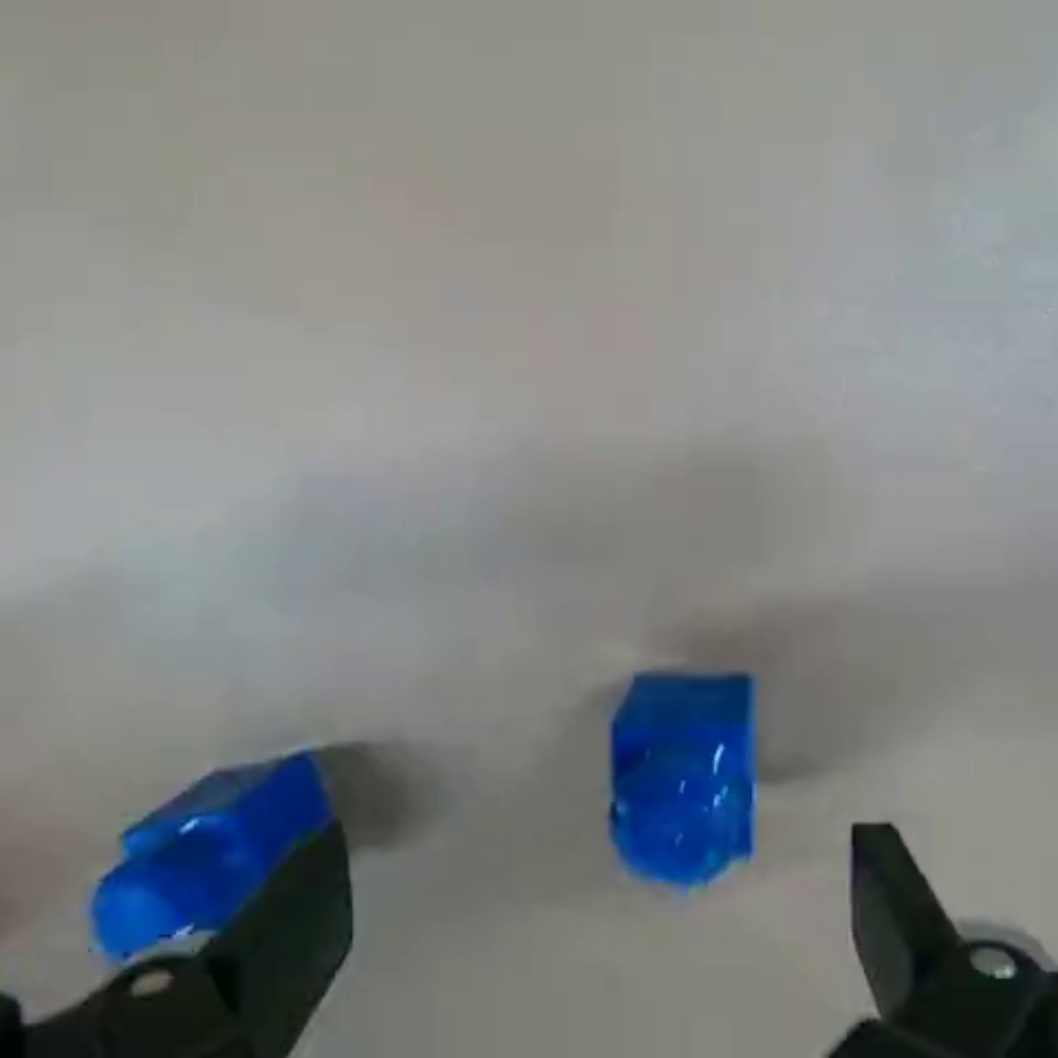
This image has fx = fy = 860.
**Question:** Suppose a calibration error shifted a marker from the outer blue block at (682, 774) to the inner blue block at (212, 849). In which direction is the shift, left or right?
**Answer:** Left

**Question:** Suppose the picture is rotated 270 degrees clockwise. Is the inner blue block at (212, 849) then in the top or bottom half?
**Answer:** Bottom

